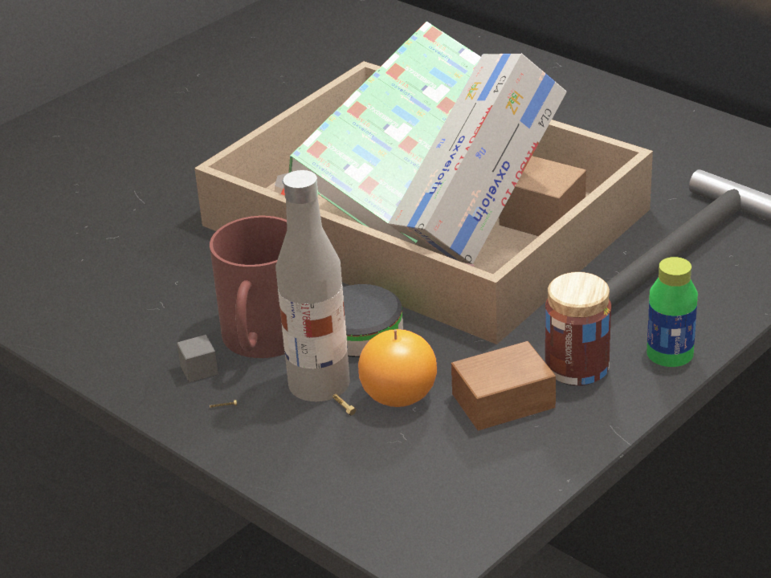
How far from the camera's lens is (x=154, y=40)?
7.238ft

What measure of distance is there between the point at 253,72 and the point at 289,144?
0.886ft

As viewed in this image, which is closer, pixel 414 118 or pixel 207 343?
pixel 207 343

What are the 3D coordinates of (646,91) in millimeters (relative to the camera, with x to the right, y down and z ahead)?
(325, -247, 2050)

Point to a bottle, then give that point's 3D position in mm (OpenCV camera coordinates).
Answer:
[672,315], at (272, 25, 1556)

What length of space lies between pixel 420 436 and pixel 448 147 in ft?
1.044

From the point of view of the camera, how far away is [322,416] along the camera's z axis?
1.557 meters

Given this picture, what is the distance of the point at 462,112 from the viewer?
1687mm

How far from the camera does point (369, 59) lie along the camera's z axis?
2.160 meters

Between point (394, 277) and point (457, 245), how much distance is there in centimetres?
7.9

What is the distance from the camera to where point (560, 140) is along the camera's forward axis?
1.843m

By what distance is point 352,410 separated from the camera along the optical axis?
1552 millimetres

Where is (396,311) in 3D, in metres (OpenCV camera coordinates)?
(0.011, 0.022, 1.631)

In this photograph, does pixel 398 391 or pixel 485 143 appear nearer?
pixel 398 391

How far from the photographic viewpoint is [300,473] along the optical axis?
1.491 metres

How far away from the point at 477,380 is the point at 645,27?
27.75 inches

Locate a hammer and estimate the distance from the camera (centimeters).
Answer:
(691, 229), 174.4 centimeters

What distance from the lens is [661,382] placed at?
5.159 feet
